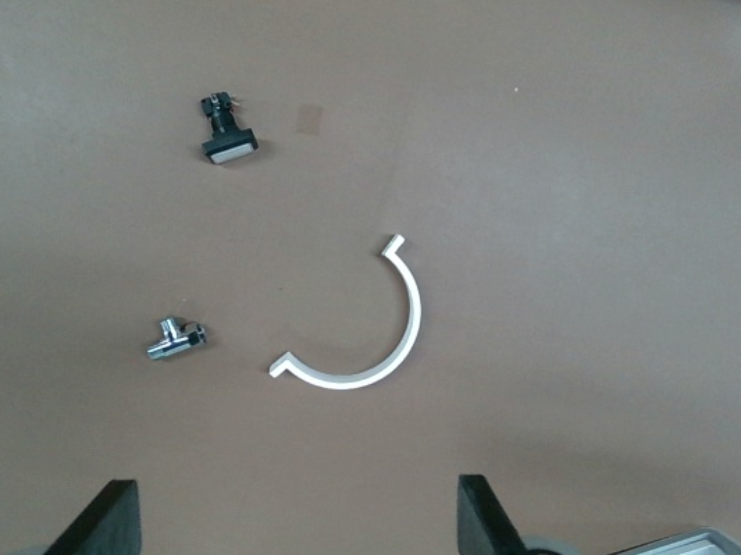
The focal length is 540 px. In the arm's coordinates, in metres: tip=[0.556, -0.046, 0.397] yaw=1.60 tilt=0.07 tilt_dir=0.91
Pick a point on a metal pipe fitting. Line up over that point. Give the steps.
Metal pipe fitting: pixel (175, 340)
Going straight down, the gripper lands at: (304, 295)
Error right in the image ≈ -0.133 m
Error up in the image ≈ -0.040 m
Image right, in the arm's axes = (cos(yaw), sin(yaw)) = (cos(1.60), sin(1.60)) = (-0.029, 1.000)
Image up, in the arm's axes = (-sin(yaw), cos(yaw)) = (-1.000, -0.029)
Move = error right × image right + error up × image up = -0.133 × (-0.029, 1.000) + (-0.040) × (-1.000, -0.029) = (0.044, -0.132) m
Goal = tip + move = (0.556, -0.046) + (0.044, -0.132) = (0.600, -0.178) m
Distance to move = √(0.044² + (-0.132)²) = 0.139 m
Already lined up (within 0.02 m)? 0.139 ≥ 0.02, so no
